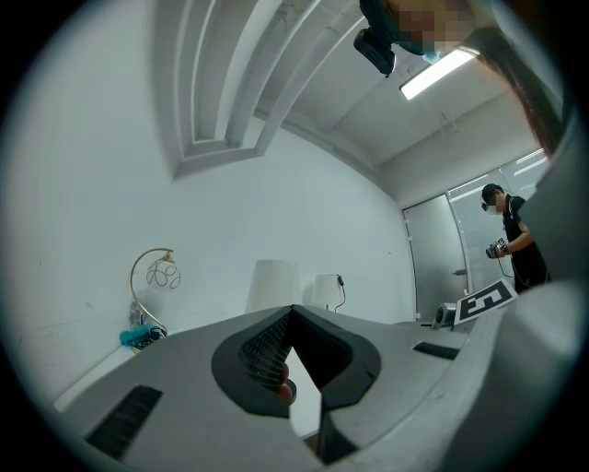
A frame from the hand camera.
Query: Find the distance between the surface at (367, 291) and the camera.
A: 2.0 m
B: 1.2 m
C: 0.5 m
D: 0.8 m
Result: B: 1.2 m
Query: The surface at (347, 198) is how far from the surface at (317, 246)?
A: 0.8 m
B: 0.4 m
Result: A: 0.8 m
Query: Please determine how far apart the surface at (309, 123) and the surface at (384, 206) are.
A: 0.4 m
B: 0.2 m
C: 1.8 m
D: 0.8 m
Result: C: 1.8 m
